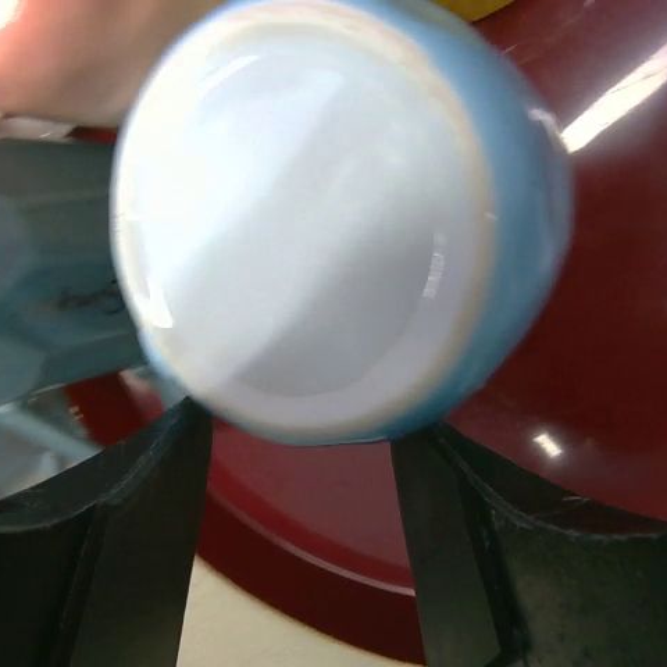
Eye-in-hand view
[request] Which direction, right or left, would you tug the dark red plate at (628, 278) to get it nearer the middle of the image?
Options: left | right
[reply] left
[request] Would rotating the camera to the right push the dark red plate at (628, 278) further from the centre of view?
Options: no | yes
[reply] no
